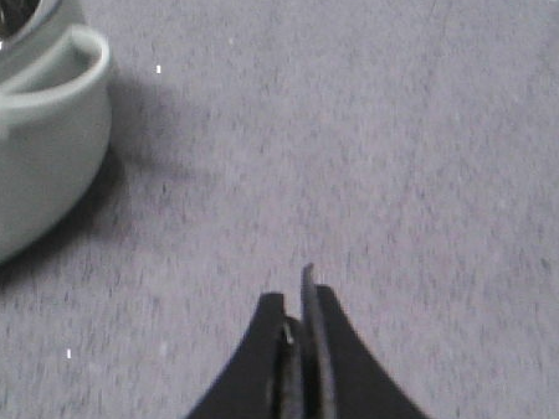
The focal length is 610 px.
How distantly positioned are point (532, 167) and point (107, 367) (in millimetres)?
309

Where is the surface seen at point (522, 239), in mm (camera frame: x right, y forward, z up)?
(152, 386, -19)

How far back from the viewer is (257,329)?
0.322 ft

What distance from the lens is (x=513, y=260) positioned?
37.4 centimetres

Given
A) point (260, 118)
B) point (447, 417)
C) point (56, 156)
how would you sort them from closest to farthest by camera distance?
point (447, 417), point (56, 156), point (260, 118)

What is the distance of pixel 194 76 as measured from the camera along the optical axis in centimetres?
49.6

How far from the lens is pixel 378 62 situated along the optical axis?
1.707ft

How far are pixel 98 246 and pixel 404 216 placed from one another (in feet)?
0.628

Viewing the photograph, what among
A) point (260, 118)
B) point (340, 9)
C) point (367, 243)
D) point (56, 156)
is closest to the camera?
point (56, 156)

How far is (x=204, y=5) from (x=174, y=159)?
221mm

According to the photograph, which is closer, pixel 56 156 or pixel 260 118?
pixel 56 156

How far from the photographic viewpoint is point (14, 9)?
399mm

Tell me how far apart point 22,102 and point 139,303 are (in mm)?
128

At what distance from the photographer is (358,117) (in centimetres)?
46.6

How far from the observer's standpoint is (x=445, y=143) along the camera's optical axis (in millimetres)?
449

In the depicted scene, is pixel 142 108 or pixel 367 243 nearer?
pixel 367 243

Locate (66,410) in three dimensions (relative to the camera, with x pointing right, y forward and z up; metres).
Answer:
(-0.101, 0.301, -0.096)

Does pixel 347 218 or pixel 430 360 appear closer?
pixel 430 360

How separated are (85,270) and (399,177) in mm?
212

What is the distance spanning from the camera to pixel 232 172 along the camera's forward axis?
41.9 cm

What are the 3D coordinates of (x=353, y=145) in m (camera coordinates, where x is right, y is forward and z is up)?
(0.054, 0.443, 0.047)

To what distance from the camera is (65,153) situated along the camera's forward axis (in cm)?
33.1

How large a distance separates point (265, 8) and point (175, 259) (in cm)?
31.2
